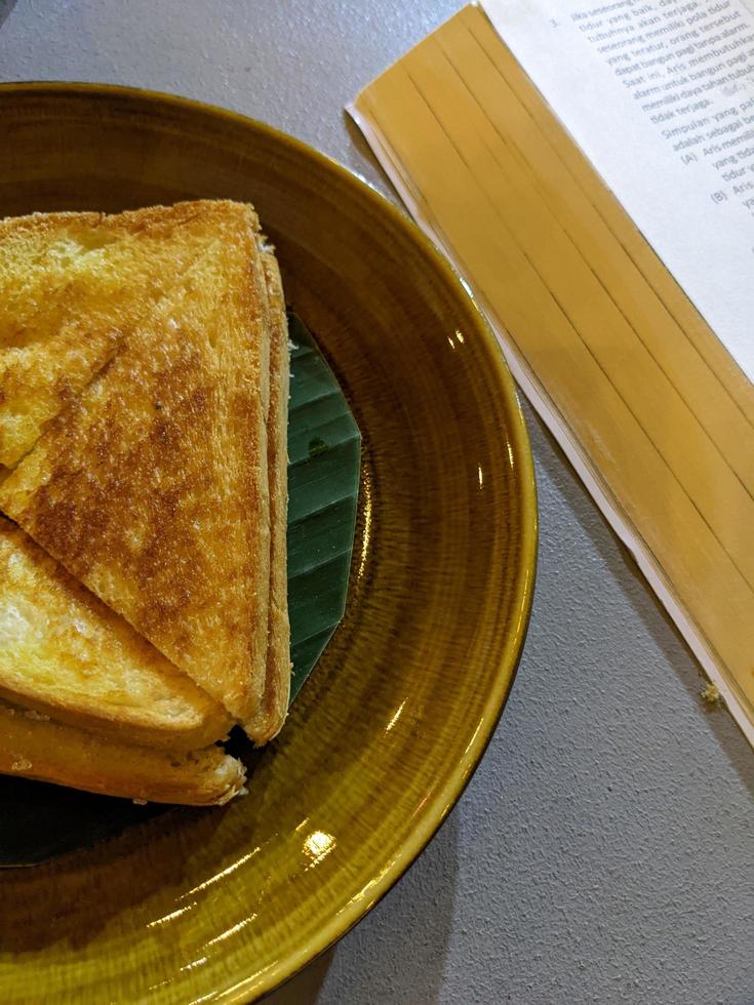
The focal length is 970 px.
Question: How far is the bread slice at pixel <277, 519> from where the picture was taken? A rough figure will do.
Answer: About 21 centimeters.

